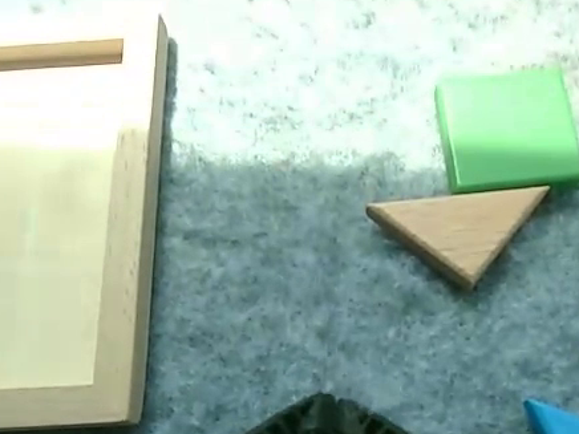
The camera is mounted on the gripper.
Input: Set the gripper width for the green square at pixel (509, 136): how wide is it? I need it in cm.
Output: 4 cm
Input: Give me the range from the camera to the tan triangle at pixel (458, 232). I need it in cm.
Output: 15 cm
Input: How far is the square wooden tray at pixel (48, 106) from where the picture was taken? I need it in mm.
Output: 178 mm
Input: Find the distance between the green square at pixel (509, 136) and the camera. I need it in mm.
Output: 161 mm
